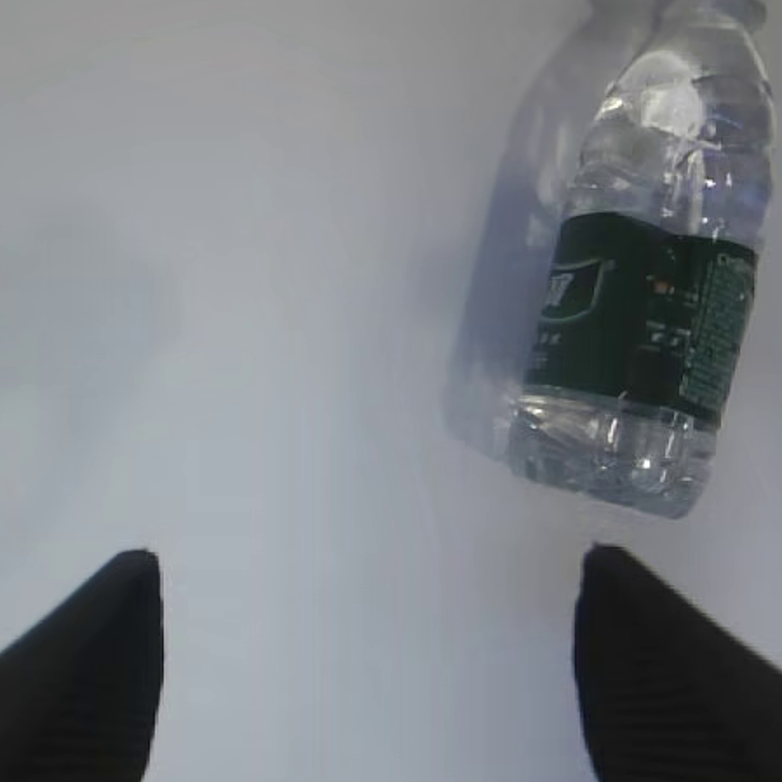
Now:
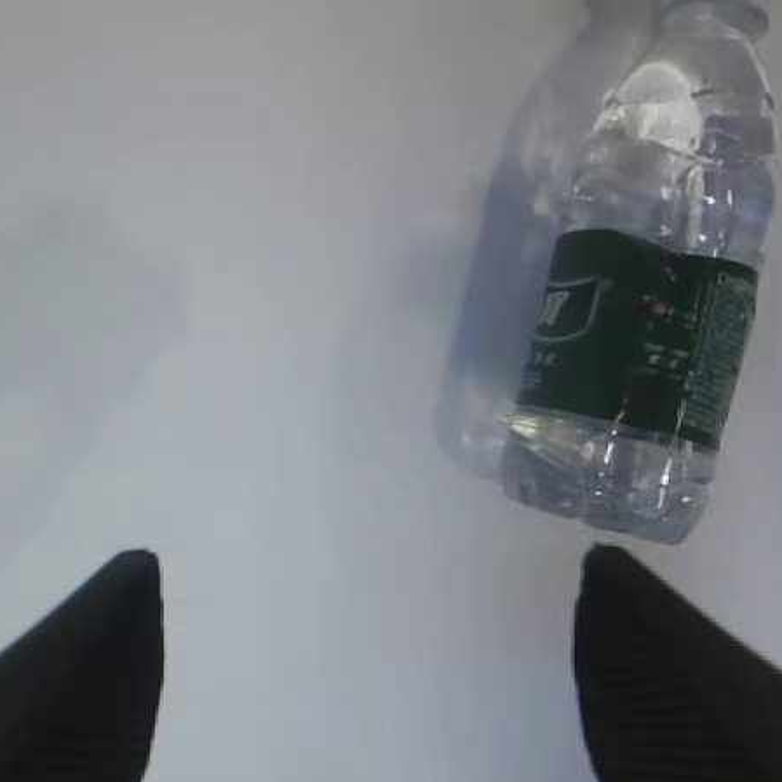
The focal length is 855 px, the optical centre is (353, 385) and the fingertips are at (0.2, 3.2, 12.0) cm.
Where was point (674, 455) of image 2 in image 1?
[677, 430]
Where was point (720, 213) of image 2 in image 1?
[720, 195]
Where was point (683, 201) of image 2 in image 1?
[684, 184]
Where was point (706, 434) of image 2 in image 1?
[707, 410]
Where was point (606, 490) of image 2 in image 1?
[611, 465]
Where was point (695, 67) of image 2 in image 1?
[695, 55]
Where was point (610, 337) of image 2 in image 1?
[613, 316]
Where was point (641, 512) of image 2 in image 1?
[644, 487]
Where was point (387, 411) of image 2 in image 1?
[397, 396]
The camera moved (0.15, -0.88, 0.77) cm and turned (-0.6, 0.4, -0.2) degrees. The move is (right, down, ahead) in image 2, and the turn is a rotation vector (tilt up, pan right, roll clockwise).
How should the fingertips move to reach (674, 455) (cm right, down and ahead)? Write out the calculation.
Same point in image 1: (677, 430)
Lens distortion: small
Corrected for the turn = (677, 430) rotated by (0.6, -0.4, 0.2) degrees = (670, 422)
Disparity in y = 422 − 455 = -33 px
Pixels from centre = 422 − 385 = 37 px
Depth = (focal length × move down − pixels from centre × move ahead) / disparity = (855 × (-0.88) − 37 × 0.77) / (-33) = (-752.4 − 28.49) / (-33) = -780.89 / (-33) = 23.7 cm
Right of the camera = (x − centre x) × depth / focal length = (674 − 353) × 23.7 / 855 = 8.9 cm
Down from the camera = (y − centre y) × depth / focal length = (455 − 385) × 23.7 / 855 = 1.9 cm
From the fingertips = (right, down, depth) − fingertips = (8.9, 1.9, 23.7) − (0.2, 3.2, 12.0) = (8.7, -1.3, 11.7) cm
If I closed now, would that point be between the fingertips? no
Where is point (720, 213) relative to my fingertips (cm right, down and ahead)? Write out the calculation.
Same point in image 1: (720, 195)
Lens distortion: small
Corrected for the turn = (720, 195) rotated by (0.6, -0.4, 0.2) degrees = (714, 187)
Disparity in y = 187 − 213 = -26 px
Pixels from centre = 187 − 385 = -198 px
Depth = (focal length × move down − pixels from centre × move ahead) / disparity = (855 × (-0.88) − (-198) × 0.77) / (-26) = (-752.4 − (-152.46)) / (-26) = -599.94 / (-26) = 23.1 cm
Right of the camera = (x − centre x) × depth / focal length = (720 − 353) × 23.1 / 855 = 9.9 cm
Down from the camera = (y − centre y) × depth / focal length = (213 − 385) × 23.1 / 855 = -4.6 cm
From the fingertips = (right, down, depth) − fingertips = (9.9, -4.6, 23.1) − (0.2, 3.2, 12.0) = (9.7, -7.8, 11.1) cm
If I closed now, would that point be between the fingertips? no
